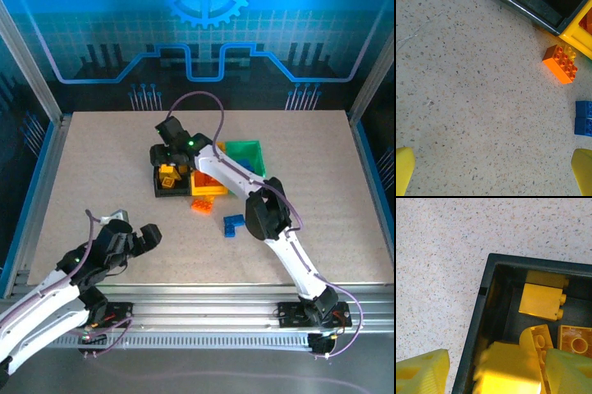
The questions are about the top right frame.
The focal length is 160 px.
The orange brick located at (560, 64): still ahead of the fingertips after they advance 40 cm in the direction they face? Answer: no
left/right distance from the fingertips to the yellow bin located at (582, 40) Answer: The lateral offset of the yellow bin located at (582, 40) from the gripper fingertips is 15 cm right.
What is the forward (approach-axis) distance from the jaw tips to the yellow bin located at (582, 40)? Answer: In the pointing direction, the distance still to close between the jaws and the yellow bin located at (582, 40) is 21 cm.
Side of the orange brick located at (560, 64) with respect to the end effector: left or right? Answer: The side of the gripper that the orange brick located at (560, 64) is on is the right.
